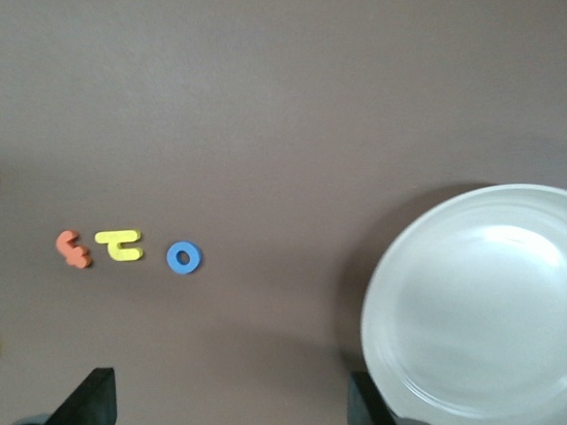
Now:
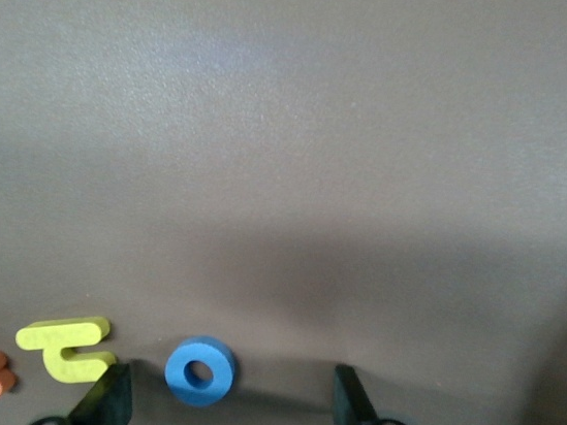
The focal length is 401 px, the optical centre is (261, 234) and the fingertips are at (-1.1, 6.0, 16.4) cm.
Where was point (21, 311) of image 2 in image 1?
[97, 223]
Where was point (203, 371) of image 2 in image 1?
[185, 257]
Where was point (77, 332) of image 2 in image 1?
[125, 235]
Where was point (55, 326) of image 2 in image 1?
[114, 231]
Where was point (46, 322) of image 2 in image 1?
[110, 229]
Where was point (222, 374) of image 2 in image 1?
[194, 257]
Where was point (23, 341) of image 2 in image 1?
[98, 239]
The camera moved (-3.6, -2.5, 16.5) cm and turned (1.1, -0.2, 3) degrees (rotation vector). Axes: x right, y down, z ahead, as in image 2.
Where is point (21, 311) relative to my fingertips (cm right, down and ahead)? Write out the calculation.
Same point in image 1: (97, 223)
Lens distortion: small
Without the rotation = (97, 223) rotated by (-1.1, 0.2, -3) degrees = (99, 239)
Parallax in x = 99 - 21 = 78 px
Pixels from centre = 99 - 261 = -162 px
Depth = (focal length · move right - pixels from centre · move ahead) / parallax = (401 · (-3.6) - (-162) · 16.5) / 78 = (-1443.6 - (-2673)) / 78 = 1229.4 / 78 = 15.8 cm
Right of the camera = (x - centre x) · depth / focal length = (21 - 261) · 15.8 / 401 = -9.5 cm
Down from the camera = (y - centre y) · depth / focal length = (311 - 234) · 15.8 / 401 = 3.0 cm
Offset = (right, down, depth) - fingertips = (-9.5, 3.0, 15.8) - (-1.1, 6.0, 16.4) = (-8.4, -3.0, -0.6) cm
If I closed now, would that point be between the fingertips? no
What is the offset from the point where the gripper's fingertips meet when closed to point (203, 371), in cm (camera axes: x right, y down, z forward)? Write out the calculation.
Same point in image 1: (185, 257)
Lens distortion: small
Without the rotation = (185, 257) rotated by (-1.1, 0.2, -3) degrees = (188, 269)
Parallax in y = 269 - 371 = -102 px
Pixels from centre = 269 - 234 = 35 px
Depth = (focal length · move down - pixels from centre · move ahead) / parallax = (401 · (-2.5) - 35 · 16.5) / (-102) = (-1002.5 - 577.5) / (-102) = -1580 / (-102) = 15.5 cm
Right of the camera = (x - centre x) · depth / focal length = (203 - 261) · 15.5 / 401 = -2.2 cm
Down from the camera = (y - centre y) · depth / focal length = (371 - 234) · 15.5 / 401 = 5.3 cm
Offset = (right, down, depth) - fingertips = (-2.2, 5.3, 15.5) - (-1.1, 6.0, 16.4) = (-1.1, -0.7, -0.9) cm
If I closed now, would that point be between the fingertips? yes
